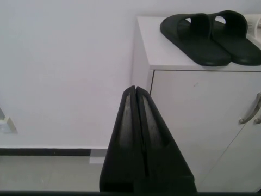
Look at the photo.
Distance (the surface at column 166, row 14, the cabinet door at column 203, row 125): 31.9cm
the cabinet door at column 203, row 125 observed depth: 40.4cm
camera proximity the surface at column 86, row 103 vs the surface at column 166, row 14: The surface at column 166, row 14
the surface at column 92, row 23 to the surface at column 236, row 175 dist: 67.9cm
far object the surface at column 92, row 23 vs the surface at column 236, row 175: The surface at column 236, row 175
